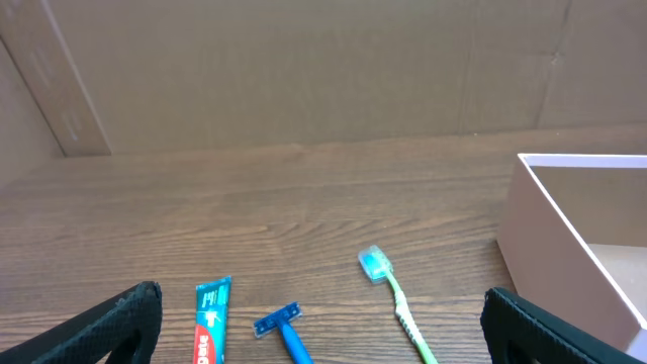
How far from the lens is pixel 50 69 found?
0.545 metres

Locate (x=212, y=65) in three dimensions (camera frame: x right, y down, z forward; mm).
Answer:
(-184, -194, 541)

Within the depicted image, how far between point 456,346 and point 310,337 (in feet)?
0.379

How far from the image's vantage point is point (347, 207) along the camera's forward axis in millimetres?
426

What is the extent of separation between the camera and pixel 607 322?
17.4 cm

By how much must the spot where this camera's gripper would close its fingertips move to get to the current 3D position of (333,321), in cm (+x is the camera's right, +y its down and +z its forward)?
(0.9, 8.5, 18.7)

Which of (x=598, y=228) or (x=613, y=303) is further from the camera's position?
(x=598, y=228)

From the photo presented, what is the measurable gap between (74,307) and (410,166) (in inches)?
17.62

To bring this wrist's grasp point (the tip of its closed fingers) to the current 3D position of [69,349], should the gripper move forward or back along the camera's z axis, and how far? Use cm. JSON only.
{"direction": "back", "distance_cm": 3.3}

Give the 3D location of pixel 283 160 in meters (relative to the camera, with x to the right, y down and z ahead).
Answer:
(-0.069, -0.038, 0.560)

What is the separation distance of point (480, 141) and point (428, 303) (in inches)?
14.84

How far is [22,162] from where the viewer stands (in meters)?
0.575

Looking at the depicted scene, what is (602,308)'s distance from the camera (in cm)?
17.8

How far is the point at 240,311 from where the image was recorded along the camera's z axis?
0.297 meters

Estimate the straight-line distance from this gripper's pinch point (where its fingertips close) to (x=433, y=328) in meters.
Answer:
0.215

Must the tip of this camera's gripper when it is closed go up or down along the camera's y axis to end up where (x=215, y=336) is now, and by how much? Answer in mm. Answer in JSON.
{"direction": "down", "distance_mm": 88}

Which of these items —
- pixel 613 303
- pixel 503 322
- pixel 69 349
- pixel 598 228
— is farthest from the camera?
pixel 598 228

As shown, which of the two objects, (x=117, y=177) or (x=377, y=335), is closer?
(x=377, y=335)

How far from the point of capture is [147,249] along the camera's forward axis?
0.381 meters

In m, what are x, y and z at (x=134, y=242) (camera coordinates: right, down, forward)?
(-0.229, 0.072, 0.394)

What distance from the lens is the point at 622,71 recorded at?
55.1 cm

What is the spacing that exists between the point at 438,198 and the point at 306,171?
201 mm

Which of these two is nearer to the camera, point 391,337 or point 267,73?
point 391,337

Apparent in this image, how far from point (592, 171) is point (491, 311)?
0.286 metres

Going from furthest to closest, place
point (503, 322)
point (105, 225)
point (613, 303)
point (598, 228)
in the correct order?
point (105, 225) → point (598, 228) → point (613, 303) → point (503, 322)

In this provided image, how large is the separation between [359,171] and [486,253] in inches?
8.78

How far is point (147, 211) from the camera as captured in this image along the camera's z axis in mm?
452
